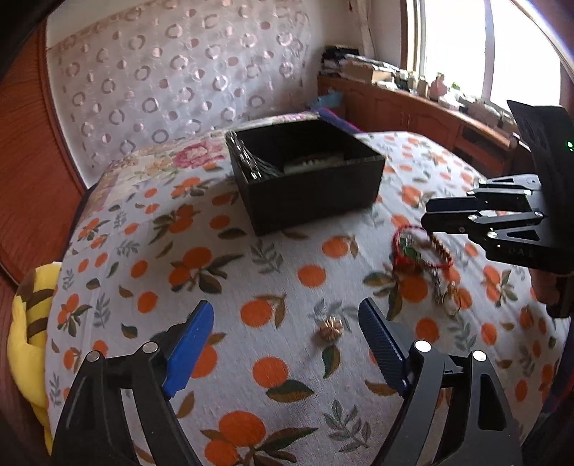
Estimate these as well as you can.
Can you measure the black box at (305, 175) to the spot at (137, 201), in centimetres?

23.9 centimetres

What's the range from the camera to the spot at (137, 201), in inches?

9.9 inches

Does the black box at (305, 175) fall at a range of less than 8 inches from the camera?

Yes

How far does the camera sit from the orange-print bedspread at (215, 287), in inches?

6.3 inches

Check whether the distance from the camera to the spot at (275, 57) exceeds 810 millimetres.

Yes

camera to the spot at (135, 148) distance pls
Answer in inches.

59.8 inches

